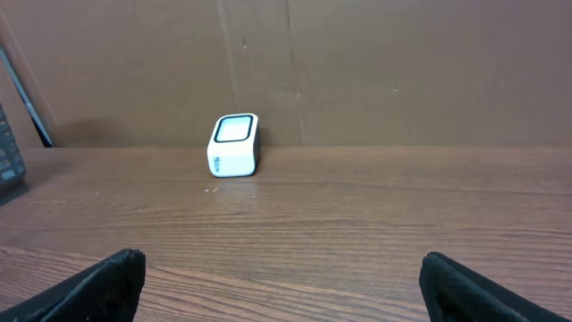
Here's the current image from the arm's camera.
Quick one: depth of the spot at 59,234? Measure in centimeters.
Its depth is about 45.4 cm.
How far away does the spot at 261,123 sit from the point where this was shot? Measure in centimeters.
Looks like 65.8 cm.
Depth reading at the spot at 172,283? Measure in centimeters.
Its depth is about 33.5 cm.
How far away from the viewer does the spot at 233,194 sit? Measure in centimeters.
Roughly 49.8 cm from the viewpoint.
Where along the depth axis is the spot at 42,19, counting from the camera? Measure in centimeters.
Depth: 72.8 cm.
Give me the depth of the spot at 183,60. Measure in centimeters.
Close to 65.0 cm.
